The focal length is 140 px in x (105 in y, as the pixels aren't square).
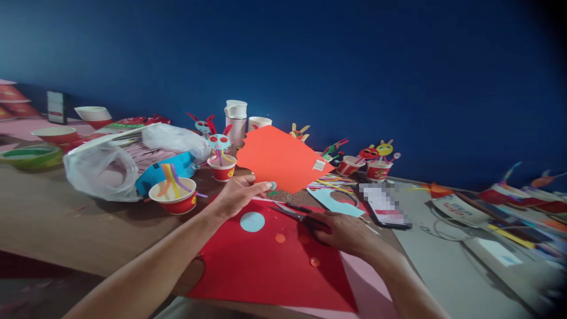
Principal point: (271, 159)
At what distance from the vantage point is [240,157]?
0.888 feet

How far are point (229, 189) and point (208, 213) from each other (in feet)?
0.163

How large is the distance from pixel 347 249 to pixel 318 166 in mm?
183

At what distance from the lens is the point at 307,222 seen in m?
0.309

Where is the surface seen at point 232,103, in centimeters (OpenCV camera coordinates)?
(-11.0, -20.8, 39.0)

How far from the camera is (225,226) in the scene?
28.9 cm

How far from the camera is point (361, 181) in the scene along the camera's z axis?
0.509 meters

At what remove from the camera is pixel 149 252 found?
181 millimetres

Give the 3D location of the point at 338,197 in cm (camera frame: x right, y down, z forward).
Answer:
(19.7, 15.0, 41.0)

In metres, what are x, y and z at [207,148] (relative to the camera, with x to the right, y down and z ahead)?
(-0.183, -0.041, 0.397)

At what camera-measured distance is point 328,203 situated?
0.382m

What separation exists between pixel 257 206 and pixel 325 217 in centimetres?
15.8

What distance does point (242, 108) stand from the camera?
16.17 inches

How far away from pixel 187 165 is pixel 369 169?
1.940ft

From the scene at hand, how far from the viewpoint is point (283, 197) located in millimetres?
384

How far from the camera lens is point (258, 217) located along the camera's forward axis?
0.317 meters

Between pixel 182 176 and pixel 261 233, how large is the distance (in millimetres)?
272
